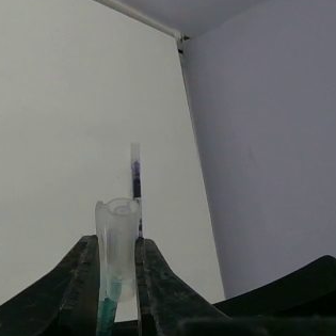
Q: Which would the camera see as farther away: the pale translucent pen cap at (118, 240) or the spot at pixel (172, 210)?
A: the spot at pixel (172, 210)
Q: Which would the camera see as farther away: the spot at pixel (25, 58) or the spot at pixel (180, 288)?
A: the spot at pixel (25, 58)
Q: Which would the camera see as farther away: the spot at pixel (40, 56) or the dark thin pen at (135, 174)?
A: the dark thin pen at (135, 174)
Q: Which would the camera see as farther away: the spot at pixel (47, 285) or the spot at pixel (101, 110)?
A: the spot at pixel (101, 110)
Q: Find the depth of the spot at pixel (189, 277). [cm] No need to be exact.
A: about 65 centimeters
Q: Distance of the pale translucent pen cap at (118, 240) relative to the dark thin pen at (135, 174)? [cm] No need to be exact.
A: about 46 centimeters
